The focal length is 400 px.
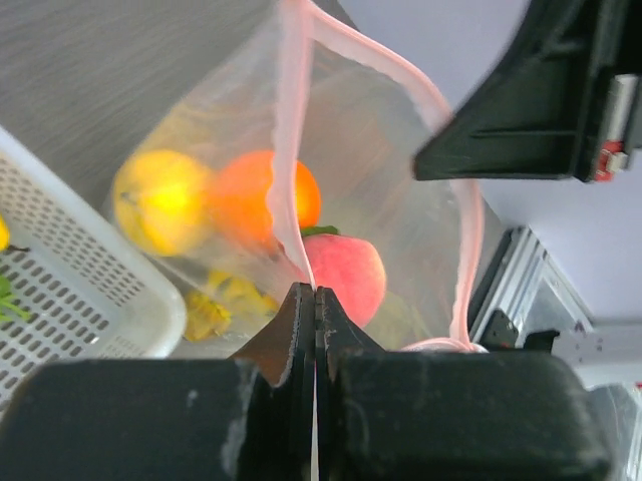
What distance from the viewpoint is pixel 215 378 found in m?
0.033

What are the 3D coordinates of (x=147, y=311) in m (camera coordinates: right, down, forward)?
(-0.151, 0.059, 0.340)

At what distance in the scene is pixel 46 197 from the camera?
299mm

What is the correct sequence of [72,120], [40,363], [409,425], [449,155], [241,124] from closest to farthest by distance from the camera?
[409,425]
[449,155]
[40,363]
[72,120]
[241,124]

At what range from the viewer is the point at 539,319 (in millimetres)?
754

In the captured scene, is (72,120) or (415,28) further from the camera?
(415,28)

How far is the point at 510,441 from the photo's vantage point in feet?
0.099

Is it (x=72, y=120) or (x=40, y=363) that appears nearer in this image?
(x=40, y=363)

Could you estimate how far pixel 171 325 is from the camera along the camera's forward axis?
0.318 m

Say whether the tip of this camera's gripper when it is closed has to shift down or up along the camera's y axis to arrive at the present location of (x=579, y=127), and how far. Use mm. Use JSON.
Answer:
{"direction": "up", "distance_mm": 73}

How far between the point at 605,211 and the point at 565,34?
2.132ft

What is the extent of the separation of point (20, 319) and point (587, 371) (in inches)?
23.95

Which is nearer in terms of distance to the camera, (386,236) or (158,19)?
(158,19)

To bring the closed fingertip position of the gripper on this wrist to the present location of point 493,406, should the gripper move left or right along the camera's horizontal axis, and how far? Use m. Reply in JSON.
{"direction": "right", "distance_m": 0.017}

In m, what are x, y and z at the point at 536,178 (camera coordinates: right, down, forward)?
(0.114, -0.034, 0.208)

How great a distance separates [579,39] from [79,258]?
383mm

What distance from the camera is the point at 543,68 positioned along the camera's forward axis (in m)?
0.184

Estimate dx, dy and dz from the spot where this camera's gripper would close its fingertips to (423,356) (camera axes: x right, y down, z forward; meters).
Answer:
(0.012, -0.008, -0.114)

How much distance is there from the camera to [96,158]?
40.8 cm

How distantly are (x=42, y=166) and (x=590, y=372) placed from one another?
0.601 m

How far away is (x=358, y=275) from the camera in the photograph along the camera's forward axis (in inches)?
9.09

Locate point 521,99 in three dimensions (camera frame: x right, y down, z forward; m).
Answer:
(0.098, -0.070, 0.192)

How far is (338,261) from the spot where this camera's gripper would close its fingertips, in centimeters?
8.2

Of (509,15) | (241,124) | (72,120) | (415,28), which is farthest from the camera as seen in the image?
(415,28)

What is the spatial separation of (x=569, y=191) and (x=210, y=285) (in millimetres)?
648

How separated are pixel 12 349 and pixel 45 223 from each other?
0.117 meters

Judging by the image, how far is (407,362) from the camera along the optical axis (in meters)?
0.034
